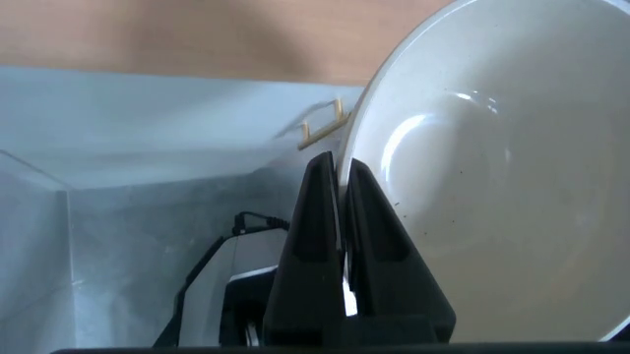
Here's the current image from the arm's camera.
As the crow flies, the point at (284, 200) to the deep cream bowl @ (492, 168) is 0.873 meters.
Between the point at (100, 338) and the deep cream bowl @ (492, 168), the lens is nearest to the deep cream bowl @ (492, 168).
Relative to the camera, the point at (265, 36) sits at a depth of 0.207 meters.
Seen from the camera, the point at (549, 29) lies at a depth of 0.124 meters.
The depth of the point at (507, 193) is 0.161 meters.
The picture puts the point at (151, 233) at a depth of 0.838 meters.
